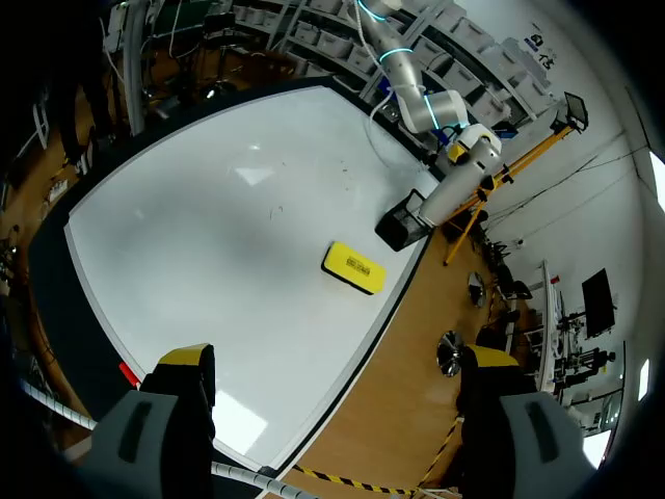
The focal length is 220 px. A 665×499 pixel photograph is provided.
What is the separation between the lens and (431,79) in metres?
1.298

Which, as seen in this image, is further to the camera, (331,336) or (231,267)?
(331,336)

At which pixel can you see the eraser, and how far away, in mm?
(353, 268), 363 mm

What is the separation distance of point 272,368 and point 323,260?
0.195 m

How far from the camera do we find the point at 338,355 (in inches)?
12.62

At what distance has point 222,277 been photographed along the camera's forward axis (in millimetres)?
289

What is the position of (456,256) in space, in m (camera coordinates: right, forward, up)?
(1.136, 1.884, -0.017)

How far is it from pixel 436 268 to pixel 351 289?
5.047 ft

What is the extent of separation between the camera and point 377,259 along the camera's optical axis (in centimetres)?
42.5

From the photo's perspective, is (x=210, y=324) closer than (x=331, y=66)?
Yes

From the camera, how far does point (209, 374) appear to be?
0.217ft

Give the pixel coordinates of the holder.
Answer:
(401, 227)

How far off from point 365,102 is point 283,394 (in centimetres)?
91.6

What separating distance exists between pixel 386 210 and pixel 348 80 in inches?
75.64

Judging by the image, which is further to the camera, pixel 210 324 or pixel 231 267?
pixel 231 267

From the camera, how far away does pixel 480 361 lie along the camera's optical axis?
0.071 m

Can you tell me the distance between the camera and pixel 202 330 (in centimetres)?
24.8

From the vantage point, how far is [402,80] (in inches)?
13.13

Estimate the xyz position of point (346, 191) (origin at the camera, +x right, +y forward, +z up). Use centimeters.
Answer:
(1.8, 45.8, 13.5)
